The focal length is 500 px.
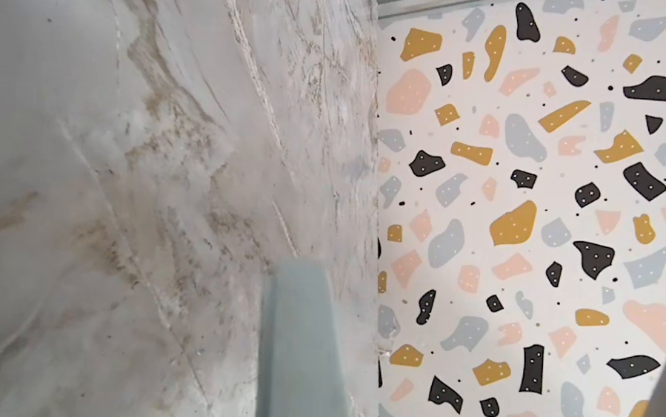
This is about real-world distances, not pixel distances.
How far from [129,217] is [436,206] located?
50.7 centimetres

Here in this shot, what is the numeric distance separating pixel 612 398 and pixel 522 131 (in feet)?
0.995

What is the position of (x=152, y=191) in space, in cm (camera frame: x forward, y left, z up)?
(19.3, 7.1, 0.6)

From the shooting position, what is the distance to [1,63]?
0.440ft

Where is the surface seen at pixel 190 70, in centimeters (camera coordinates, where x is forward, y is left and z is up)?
(22.2, 6.4, 5.7)

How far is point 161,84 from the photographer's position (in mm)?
203

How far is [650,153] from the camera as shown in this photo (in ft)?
1.930

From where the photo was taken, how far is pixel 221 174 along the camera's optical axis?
245mm

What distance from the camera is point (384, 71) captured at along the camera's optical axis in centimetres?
68.3

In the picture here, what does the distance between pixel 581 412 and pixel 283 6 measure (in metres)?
0.525

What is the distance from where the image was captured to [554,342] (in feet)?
1.937

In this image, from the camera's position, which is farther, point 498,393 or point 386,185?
point 386,185

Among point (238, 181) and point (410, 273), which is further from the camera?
point (410, 273)

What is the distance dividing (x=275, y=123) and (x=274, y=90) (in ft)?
0.065

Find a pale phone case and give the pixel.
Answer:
[304, 411]

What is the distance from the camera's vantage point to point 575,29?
622 millimetres

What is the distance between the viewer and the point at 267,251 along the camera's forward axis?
293 millimetres
